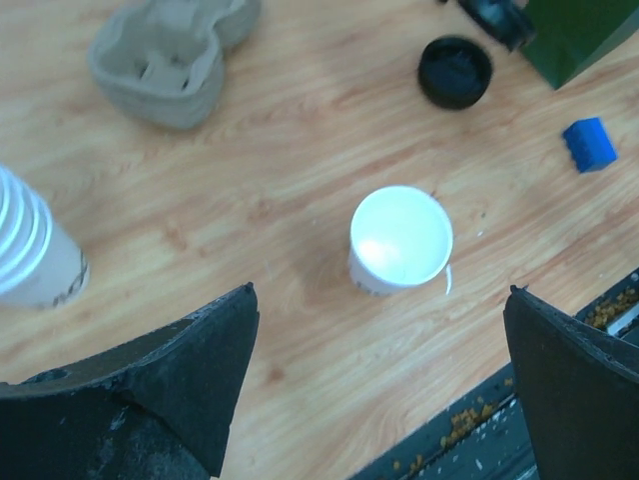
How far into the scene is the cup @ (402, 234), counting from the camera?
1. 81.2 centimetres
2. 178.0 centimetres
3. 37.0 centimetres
3
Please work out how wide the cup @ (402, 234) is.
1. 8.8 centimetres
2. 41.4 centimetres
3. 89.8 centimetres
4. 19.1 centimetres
1
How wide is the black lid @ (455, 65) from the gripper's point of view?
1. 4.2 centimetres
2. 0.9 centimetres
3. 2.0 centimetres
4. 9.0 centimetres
4
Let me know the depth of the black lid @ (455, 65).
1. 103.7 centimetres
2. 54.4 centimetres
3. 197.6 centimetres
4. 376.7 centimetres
2
